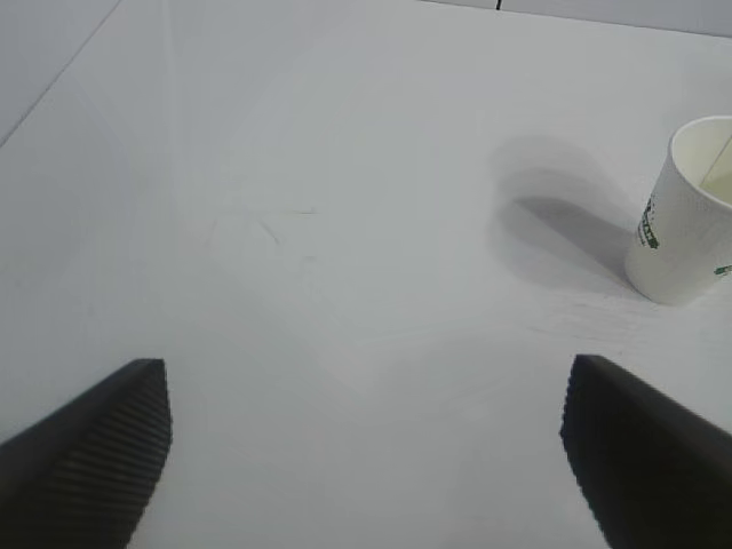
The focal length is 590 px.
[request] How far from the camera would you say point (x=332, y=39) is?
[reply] About 61.5 cm.
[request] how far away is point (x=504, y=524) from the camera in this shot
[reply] About 34.2 cm.
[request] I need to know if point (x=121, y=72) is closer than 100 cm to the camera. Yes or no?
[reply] Yes.
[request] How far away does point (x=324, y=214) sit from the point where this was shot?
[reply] About 47.5 cm.
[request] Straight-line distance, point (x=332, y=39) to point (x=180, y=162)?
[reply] About 22.1 cm.
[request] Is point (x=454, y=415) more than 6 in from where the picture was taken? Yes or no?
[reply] Yes.
